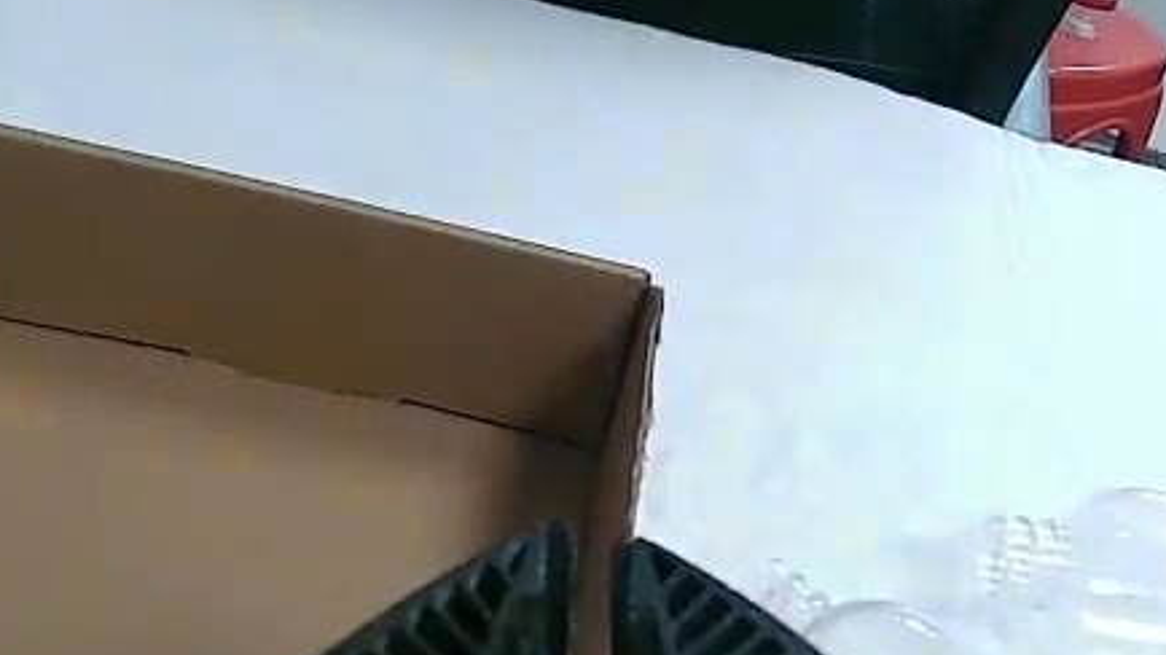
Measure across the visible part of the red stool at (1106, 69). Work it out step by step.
Real span ~ 15.4 cm
Edge pixels: (1095, 135), (1117, 8)
Span in the image = sqrt((1117 - 1095)**2 + (135 - 8)**2) = 129 px
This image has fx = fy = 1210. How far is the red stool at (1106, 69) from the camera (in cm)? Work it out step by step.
Distance from the camera = focal length * real span / span in the image = 1210 * 15.4 / 129 = 144.4 cm
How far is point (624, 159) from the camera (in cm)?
38.3
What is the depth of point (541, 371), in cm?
27.0
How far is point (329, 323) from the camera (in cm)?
26.7
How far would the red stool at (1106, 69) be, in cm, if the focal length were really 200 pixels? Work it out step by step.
Distance from the camera = focal length * real span / span in the image = 200 * 15.4 / 129 = 23.9 cm
